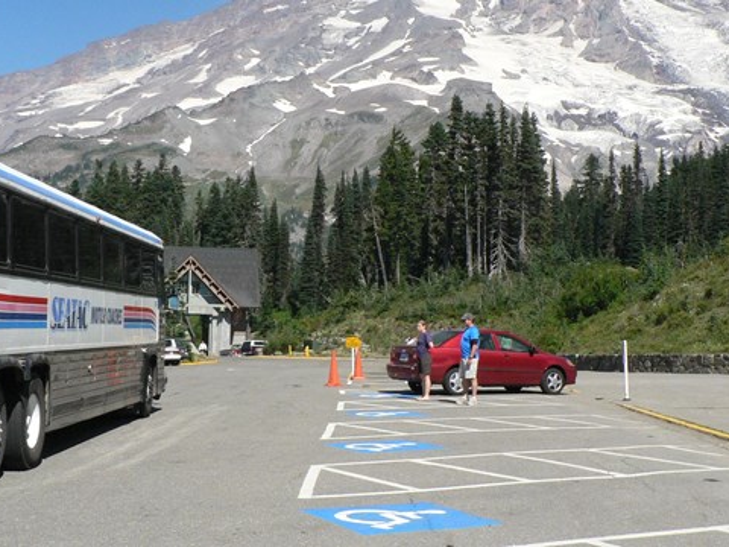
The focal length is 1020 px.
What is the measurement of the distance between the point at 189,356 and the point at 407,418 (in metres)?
36.3

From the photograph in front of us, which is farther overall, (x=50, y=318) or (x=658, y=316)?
(x=658, y=316)

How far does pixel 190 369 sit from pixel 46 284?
3066cm

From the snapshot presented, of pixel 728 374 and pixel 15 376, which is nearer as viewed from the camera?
pixel 15 376

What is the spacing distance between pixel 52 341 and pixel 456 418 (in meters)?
8.04

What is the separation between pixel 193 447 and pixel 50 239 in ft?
11.4

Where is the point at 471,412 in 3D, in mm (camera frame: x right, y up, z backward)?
(1975, -2568, -18927)

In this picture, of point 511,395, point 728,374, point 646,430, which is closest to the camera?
point 646,430

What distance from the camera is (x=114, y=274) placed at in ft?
49.7

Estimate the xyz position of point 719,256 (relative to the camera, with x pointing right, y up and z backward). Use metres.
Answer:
(16.49, 0.81, -48.17)

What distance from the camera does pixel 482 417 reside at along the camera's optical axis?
59.2 ft

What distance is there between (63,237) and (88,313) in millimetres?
1509

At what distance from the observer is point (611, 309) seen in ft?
161

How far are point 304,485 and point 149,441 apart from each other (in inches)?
186

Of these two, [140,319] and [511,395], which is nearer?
[140,319]

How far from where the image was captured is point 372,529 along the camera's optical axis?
8.03 metres

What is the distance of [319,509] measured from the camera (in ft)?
29.0

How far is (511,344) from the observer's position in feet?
79.1

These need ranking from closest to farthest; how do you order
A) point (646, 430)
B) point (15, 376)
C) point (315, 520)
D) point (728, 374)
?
1. point (315, 520)
2. point (15, 376)
3. point (646, 430)
4. point (728, 374)

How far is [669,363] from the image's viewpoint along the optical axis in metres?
35.5

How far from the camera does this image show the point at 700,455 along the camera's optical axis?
12.8 meters

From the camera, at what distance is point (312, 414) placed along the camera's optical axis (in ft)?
61.9

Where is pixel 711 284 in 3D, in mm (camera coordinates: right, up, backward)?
(14459, -475, -43142)
